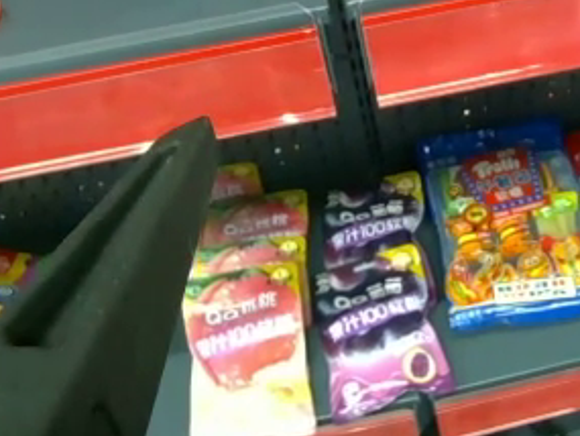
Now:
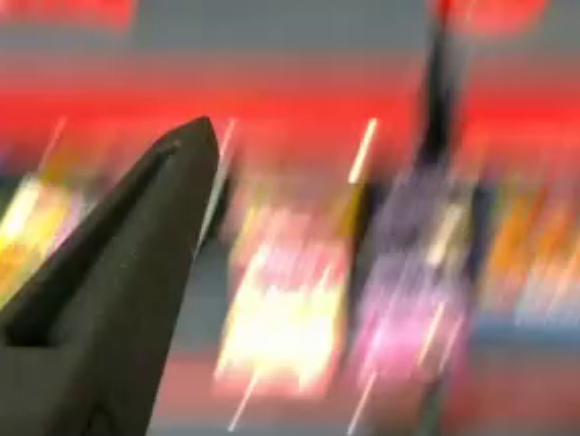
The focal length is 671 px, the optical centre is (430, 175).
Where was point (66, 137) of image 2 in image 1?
out of view
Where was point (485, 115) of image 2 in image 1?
[397, 31]
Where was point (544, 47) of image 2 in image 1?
out of view
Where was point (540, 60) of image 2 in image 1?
out of view
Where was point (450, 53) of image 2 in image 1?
out of view
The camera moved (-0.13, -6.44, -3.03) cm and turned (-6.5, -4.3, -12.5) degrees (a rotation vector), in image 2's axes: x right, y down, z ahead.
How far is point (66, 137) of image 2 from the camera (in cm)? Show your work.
Match in image 1: out of view, so can't triangulate
Depth by eye: about 32.6 cm
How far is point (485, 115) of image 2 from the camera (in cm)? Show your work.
Match in image 1: (397, 31)
Lens distortion: small
With the camera's turn undone = (397, 31) rotated by (6.5, 4.3, 12.5) degrees = (488, -49)
Parallax in y = -49 - 115 = -164 px
Pixels from centre = -49 - 175 = -224 px
Depth = (focal length * move down - pixels from centre * move ahead) / parallax = (671 * (-6.44) - (-224) * (-3.03)) / (-164) = (-4321.24 - 678.72) / (-164) = -4999.96 / (-164) = 30.5 cm
